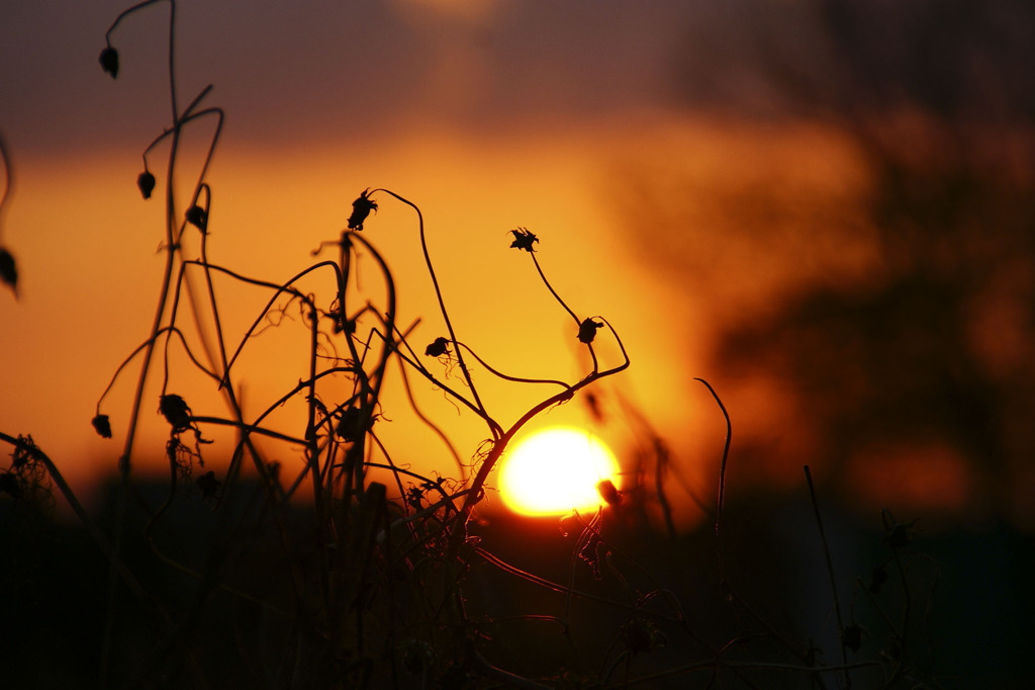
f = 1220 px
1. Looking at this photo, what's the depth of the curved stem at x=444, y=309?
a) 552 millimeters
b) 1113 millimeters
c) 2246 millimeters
a) 552 millimeters
